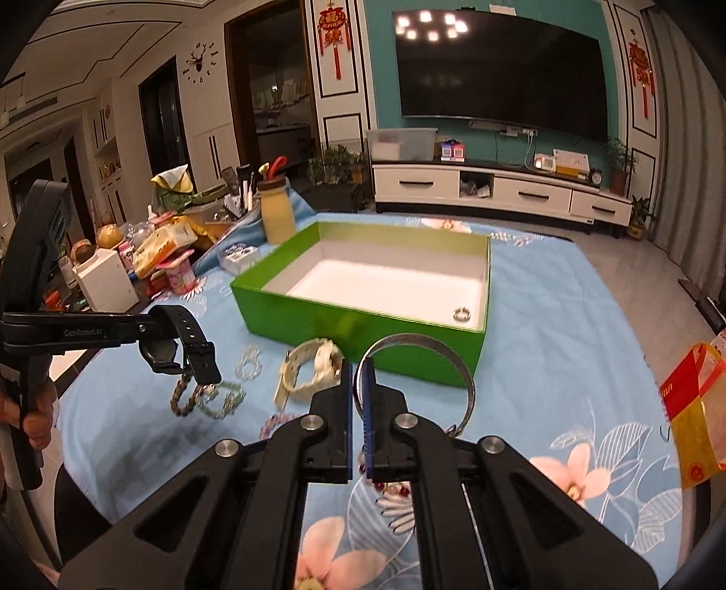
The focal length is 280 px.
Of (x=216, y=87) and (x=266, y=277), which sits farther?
(x=216, y=87)

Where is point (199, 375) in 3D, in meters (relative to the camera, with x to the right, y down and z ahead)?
(-0.087, 0.044, 0.131)

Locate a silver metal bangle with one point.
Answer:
(422,345)

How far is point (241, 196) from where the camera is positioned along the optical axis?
22.86 inches

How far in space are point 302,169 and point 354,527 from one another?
13.086ft

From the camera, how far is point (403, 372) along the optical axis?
0.859 feet

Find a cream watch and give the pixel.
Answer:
[313, 367]

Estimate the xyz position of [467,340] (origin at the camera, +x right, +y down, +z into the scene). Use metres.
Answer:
(0.087, 0.036, 0.209)

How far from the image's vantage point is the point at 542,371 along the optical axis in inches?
9.48

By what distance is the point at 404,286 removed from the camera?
39.4cm

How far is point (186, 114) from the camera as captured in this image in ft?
7.227

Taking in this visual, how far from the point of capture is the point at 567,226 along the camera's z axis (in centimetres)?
159.2

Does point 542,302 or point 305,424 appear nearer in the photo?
point 305,424

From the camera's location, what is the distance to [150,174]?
2.751 m

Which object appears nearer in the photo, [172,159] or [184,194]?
[184,194]

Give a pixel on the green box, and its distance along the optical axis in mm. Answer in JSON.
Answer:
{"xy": [363, 317], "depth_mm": 241}

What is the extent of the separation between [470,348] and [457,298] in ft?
0.515

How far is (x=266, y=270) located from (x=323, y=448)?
12.54 inches

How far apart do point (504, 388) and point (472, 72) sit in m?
2.158

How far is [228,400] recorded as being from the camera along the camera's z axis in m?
0.249
